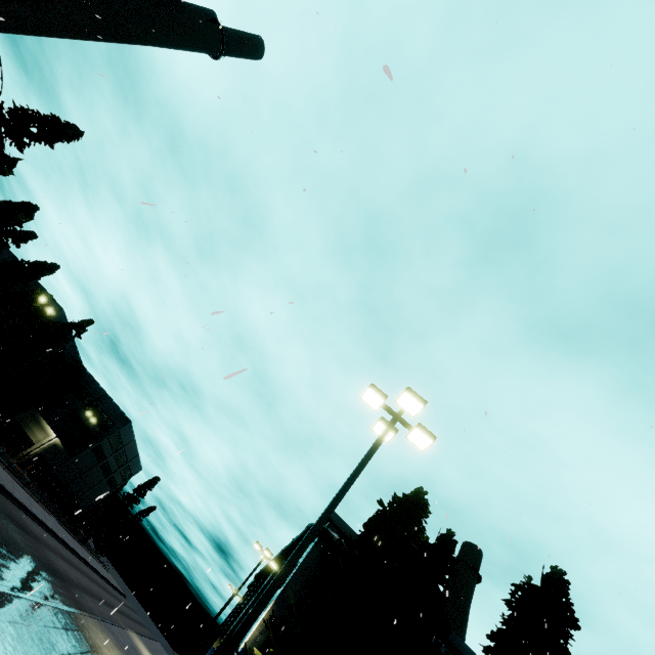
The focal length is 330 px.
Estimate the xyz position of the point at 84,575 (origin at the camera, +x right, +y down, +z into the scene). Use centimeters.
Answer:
(-2663, 2719, 3588)

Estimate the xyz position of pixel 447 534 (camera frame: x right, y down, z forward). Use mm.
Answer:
(5978, 10303, 16281)

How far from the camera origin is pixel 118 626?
30.3 m

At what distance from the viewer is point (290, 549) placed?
33.0 m

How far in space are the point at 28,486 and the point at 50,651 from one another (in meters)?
36.1

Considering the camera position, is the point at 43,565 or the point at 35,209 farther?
the point at 35,209

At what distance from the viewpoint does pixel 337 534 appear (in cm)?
2861

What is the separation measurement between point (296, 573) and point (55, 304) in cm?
5662

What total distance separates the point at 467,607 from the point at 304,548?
126 ft

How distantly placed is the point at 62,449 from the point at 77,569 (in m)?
24.2

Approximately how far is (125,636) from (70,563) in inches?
344

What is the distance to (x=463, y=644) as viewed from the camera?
82.6ft

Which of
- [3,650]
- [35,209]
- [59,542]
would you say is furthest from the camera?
[35,209]

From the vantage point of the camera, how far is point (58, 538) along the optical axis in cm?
3556

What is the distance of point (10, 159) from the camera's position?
1732 inches

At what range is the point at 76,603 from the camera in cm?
2261

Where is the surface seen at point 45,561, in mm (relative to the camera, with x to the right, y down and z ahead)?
(-19492, 16167, 22641)

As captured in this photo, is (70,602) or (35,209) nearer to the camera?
(70,602)

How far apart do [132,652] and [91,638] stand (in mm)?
14783

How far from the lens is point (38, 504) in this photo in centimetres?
3878

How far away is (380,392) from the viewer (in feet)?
32.9

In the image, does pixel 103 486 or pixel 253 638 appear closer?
pixel 253 638

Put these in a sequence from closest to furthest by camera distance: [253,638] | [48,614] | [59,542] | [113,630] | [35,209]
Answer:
[48,614], [253,638], [113,630], [59,542], [35,209]
